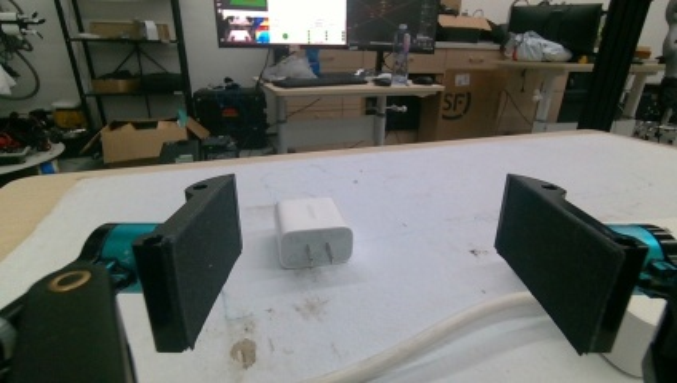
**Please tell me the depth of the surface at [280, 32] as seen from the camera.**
approximately 5.1 feet

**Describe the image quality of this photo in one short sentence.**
The photo is evenly lit but a little soft and grainy, with a bright, washed-out screen in the background.

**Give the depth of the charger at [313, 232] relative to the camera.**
approximately 0.7 feet

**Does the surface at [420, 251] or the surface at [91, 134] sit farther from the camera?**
the surface at [91, 134]

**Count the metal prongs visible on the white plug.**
Two prongs.

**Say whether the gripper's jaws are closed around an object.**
No, they are open.

